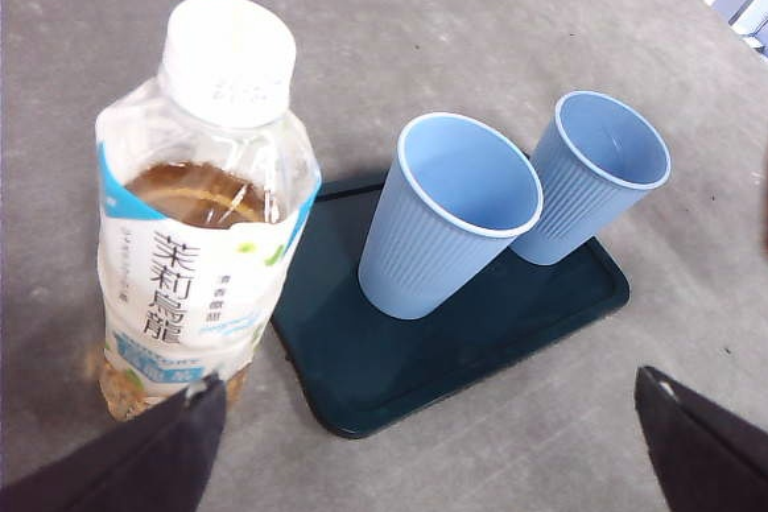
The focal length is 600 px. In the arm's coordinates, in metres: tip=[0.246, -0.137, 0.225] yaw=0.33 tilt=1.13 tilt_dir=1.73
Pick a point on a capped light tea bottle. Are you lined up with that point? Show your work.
Capped light tea bottle: at (199, 218)
Spot straight below the gripper: below the picture
Offset right in the picture ≈ -0.058 m
Offset up in the picture ≈ 0.053 m
Picture right, in the arm's axes = (cos(yaw), sin(yaw)) = (cos(0.33), sin(0.33)) = (0.946, 0.324)
Picture up, in the arm's axes = (-sin(yaw), cos(yaw)) = (-0.324, 0.946)
Move = offset right * picture right + offset up * picture up = -0.058 * (0.946, 0.324) + 0.053 * (-0.324, 0.946) = (-0.072, 0.031) m
New position = tip + move = (0.246, -0.137) + (-0.072, 0.031) = (0.174, -0.106) m
Distance to move = sqrt((-0.072)^2 + 0.031^2) = 0.078 m
Lined up (within 0.02 m)? 0.078 >= 0.02, so no
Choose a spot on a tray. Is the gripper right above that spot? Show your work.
Tray: at (397, 376)
Spot straight below the gripper: below the picture
Offset right in the picture ≈ 0.044 m
Offset up in the picture ≈ 0.117 m
Picture right, in the arm's axes = (cos(yaw), sin(yaw)) = (cos(0.33), sin(0.33)) = (0.946, 0.324)
Picture up, in the arm's axes = (-sin(yaw), cos(yaw)) = (-0.324, 0.946)
Move = offset right * picture right + offset up * picture up = 0.044 * (0.946, 0.324) + 0.117 * (-0.324, 0.946) = (0.004, 0.125) m
New position = tip + move = (0.246, -0.137) + (0.004, 0.125) = (0.250, -0.012) m
Distance to move = sqrt(0.004^2 + 0.125^2) = 0.125 m
Lined up (within 0.02 m)? 0.125 >= 0.02, so no
